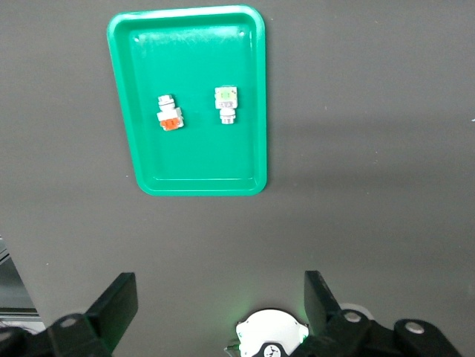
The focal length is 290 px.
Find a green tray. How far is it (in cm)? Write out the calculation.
Location: (182, 53)
Edge pixels: (120, 103), (265, 99)
Size in the image = sqrt((265 - 120)**2 + (103 - 99)**2) = 145 px
Real size ~ 26.4 cm
Depth = focal length * real size / size in the image = 290 * 26.4 / 145 = 52.8 cm
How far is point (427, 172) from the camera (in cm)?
55.4
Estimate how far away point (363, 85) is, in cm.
50.3
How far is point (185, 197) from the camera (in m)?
0.627
